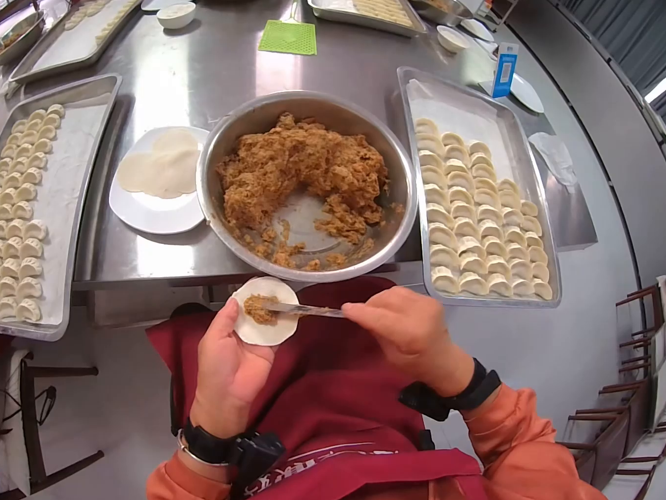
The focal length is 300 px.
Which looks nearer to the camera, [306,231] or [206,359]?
[206,359]

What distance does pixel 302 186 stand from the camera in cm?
43.5

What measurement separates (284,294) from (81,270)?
0.340 metres

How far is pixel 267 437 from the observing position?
0.794ft

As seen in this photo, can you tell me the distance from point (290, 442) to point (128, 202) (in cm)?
39.6

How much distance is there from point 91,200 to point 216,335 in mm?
347

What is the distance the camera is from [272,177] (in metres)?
0.377

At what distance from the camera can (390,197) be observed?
1.384 ft

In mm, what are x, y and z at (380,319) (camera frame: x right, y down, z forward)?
(42, 61, 256)

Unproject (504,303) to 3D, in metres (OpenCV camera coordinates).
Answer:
(0.274, 0.083, 0.417)

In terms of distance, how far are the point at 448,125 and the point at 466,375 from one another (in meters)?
0.498

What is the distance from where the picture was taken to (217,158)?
354 mm

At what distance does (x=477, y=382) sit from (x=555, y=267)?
1.213 feet

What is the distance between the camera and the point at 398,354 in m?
0.261

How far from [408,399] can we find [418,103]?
54.2 centimetres

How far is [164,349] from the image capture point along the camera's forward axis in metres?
0.400

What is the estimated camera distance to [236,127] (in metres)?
0.373

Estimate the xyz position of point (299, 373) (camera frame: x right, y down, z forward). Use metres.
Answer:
(-0.050, 0.190, 0.436)

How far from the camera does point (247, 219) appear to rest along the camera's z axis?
0.383 metres
